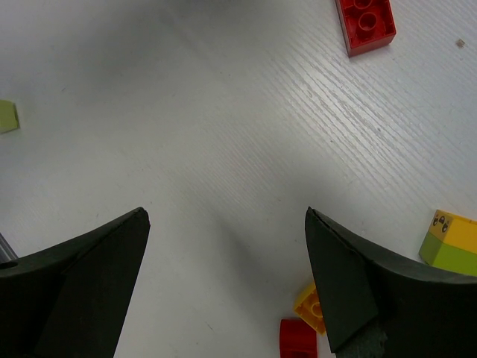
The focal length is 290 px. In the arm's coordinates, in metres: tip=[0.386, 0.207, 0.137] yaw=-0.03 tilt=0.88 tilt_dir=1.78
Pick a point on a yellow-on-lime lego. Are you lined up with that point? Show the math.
Yellow-on-lime lego: at (451, 242)
Going straight down, the gripper lands at: (268, 196)
Offset right in the picture ≈ 0.134 m
Offset up in the picture ≈ -0.026 m
Picture right, in the arm's axes = (cos(yaw), sin(yaw)) = (cos(-0.03), sin(-0.03)) = (1.000, -0.030)
Picture up, in the arm's axes = (-sin(yaw), cos(yaw)) = (0.030, 1.000)
Move = offset right × picture right + offset up × picture up = 0.134 × (1.000, -0.030) + (-0.026) × (0.030, 1.000) = (0.133, -0.030) m
New position = tip + move = (0.386, 0.207) + (0.133, -0.030) = (0.519, 0.177) m
Distance to move = √(0.133² + (-0.030)²) = 0.136 m
Lined up (within 0.02 m)? 0.136 ≥ 0.02, so no
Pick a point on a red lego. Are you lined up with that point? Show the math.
Red lego: at (365, 24)
Going straight down, the gripper lands at: (268, 196)
Offset right in the picture ≈ 0.077 m
Offset up in the picture ≈ 0.134 m
Picture right, in the arm's axes = (cos(yaw), sin(yaw)) = (cos(-0.03), sin(-0.03)) = (1.000, -0.030)
Picture up, in the arm's axes = (-sin(yaw), cos(yaw)) = (0.030, 1.000)
Move = offset right × picture right + offset up × picture up = 0.077 × (1.000, -0.030) + 0.134 × (0.030, 1.000) = (0.081, 0.132) m
New position = tip + move = (0.386, 0.207) + (0.081, 0.132) = (0.467, 0.339) m
Distance to move = √(0.081² + 0.132²) = 0.155 m
Lined up (within 0.02 m)? 0.155 ≥ 0.02, so no
